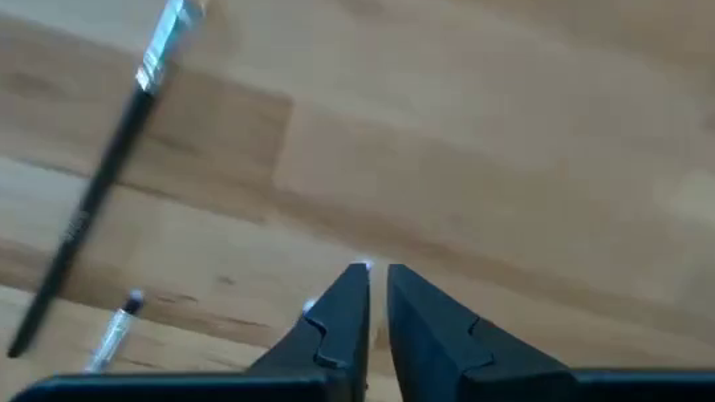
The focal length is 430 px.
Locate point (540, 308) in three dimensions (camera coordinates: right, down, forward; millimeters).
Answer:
(67, 40, 160)

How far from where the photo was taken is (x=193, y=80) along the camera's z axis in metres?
0.14

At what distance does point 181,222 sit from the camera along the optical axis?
143 millimetres

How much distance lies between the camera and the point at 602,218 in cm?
15.6

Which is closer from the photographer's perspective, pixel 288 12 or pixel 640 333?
pixel 288 12

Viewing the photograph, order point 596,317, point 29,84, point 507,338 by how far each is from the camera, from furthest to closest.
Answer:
point 596,317 > point 29,84 > point 507,338

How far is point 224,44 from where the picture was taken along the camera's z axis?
134 millimetres

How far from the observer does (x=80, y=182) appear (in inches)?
5.39

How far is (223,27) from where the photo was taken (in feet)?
0.44

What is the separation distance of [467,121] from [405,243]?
46 millimetres

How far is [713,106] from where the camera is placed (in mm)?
153

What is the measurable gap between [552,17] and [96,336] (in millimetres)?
188

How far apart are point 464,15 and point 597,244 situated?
3.68 inches

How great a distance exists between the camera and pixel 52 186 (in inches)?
5.38

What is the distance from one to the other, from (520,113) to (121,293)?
5.88 inches

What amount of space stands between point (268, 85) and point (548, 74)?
0.303ft

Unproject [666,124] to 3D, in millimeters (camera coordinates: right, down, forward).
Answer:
(107, -27, 152)

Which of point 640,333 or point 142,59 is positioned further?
point 640,333

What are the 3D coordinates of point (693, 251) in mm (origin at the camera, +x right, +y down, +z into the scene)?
(124, 19, 162)

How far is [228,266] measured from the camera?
0.481ft

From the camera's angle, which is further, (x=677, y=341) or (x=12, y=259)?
(x=677, y=341)

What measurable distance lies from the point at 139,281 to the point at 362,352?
0.11m

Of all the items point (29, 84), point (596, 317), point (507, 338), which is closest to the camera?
point (507, 338)
